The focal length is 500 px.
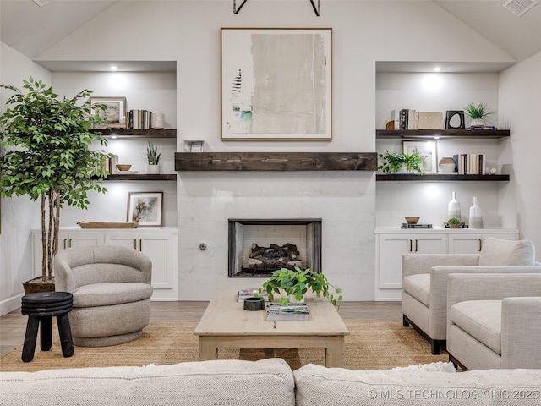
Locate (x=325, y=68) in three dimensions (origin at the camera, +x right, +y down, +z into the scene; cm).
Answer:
(61, -147, 547)

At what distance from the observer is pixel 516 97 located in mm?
5543

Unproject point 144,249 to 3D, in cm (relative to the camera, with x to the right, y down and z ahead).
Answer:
(-138, 50, 545)

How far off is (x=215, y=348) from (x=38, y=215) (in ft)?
12.1

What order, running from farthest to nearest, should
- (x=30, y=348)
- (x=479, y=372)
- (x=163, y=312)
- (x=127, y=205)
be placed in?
(x=127, y=205)
(x=163, y=312)
(x=30, y=348)
(x=479, y=372)

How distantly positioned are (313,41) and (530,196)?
2854 millimetres

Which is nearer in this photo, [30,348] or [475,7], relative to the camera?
[30,348]

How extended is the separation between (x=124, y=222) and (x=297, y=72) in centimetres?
252

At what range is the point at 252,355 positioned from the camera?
11.7ft

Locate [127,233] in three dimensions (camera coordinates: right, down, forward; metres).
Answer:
(-1.56, 0.34, 5.41)

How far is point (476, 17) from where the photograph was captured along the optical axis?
527 centimetres

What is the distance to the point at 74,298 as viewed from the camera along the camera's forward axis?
11.9 feet

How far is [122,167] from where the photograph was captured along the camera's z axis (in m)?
5.70

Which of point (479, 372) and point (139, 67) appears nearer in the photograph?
point (479, 372)

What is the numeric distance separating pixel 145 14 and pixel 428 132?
344cm

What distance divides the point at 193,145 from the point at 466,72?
3356 mm

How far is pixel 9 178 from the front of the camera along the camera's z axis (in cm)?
438

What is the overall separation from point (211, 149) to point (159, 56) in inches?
46.2

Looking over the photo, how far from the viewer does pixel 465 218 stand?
6.02 metres

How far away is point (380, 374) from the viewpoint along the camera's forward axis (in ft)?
3.65

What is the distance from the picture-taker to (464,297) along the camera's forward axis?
3232mm

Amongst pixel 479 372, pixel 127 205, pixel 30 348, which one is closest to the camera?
pixel 479 372
